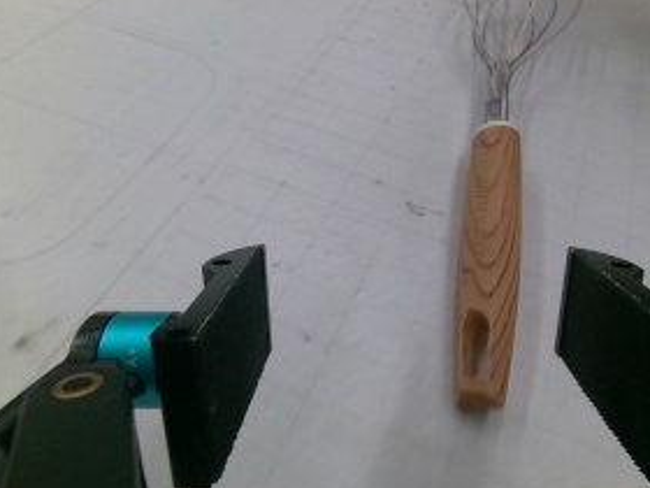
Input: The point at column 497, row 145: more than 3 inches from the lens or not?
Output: Yes
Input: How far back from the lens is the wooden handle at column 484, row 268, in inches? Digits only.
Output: 6.6
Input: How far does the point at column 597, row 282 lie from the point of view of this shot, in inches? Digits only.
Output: 3.5
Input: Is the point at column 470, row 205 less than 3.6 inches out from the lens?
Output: No
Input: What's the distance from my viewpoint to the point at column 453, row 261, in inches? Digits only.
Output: 7.6
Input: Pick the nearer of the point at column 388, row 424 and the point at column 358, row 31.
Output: point at column 388, row 424
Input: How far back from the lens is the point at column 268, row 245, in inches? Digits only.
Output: 7.7
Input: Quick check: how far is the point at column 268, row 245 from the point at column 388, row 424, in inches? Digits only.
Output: 3.2
